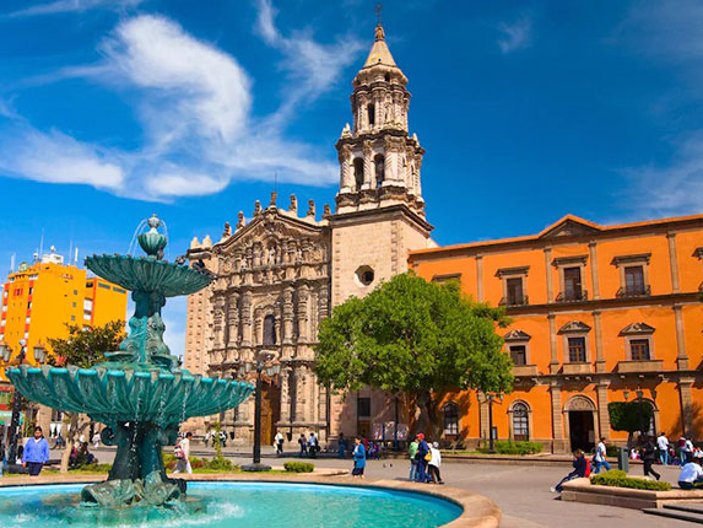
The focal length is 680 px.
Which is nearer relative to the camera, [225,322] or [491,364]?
[491,364]

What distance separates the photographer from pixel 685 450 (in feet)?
75.6

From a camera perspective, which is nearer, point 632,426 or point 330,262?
point 632,426

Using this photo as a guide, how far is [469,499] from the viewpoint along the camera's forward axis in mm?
10690

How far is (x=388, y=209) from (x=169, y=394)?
28.9 m

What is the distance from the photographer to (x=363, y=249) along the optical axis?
1543 inches

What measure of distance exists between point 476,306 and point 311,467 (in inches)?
712

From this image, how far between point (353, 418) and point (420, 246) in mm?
11225

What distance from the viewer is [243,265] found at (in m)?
44.8

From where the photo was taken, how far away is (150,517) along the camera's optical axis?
10121 mm

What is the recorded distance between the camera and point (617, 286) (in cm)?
3364

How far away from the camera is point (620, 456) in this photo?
1812cm

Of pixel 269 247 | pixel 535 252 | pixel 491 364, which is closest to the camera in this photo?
pixel 491 364

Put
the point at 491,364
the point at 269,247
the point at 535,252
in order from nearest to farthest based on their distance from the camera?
the point at 491,364 < the point at 535,252 < the point at 269,247

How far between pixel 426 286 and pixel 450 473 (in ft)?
36.5

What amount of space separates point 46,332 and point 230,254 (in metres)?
37.8

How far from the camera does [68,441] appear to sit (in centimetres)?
1798

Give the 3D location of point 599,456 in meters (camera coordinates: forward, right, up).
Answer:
(18.67, 6.76, -5.24)

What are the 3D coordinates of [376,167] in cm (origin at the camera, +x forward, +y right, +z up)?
(4106, 148, 584)

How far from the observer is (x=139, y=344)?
11.9 m

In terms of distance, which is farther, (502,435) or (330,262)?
(330,262)

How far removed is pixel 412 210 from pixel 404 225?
65.6 inches

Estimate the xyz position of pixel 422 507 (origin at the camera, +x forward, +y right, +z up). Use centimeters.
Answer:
(1153, 121, -414)
